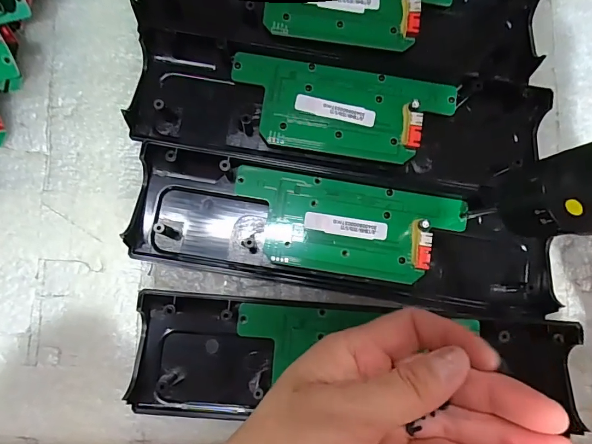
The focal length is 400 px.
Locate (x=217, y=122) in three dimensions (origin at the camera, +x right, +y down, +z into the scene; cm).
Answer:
(-4.9, -6.1, 24.7)

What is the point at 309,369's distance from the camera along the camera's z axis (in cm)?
16.2

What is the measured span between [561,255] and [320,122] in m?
0.173

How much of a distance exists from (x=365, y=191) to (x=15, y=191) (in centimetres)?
21.1

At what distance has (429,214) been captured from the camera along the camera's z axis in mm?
239

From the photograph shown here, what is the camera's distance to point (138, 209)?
23.3 cm

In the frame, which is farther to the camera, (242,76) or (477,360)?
(242,76)

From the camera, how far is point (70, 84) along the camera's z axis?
24.9 centimetres

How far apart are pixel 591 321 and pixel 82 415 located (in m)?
0.310

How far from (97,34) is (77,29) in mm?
14

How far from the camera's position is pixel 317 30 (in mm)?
249

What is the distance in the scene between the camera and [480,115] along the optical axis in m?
0.256

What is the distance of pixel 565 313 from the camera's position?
0.246m

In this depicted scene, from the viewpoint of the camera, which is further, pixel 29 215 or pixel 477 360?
pixel 29 215

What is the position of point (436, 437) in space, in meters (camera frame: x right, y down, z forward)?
(0.058, 0.089, 0.164)

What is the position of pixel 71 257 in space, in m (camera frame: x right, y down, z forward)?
(-0.134, 0.021, 0.238)

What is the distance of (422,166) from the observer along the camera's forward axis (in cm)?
25.1

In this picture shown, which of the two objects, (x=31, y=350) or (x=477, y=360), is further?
(x=31, y=350)

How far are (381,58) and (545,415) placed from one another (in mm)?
205

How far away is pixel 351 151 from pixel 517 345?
153mm

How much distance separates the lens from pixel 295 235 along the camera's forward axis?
0.766 ft
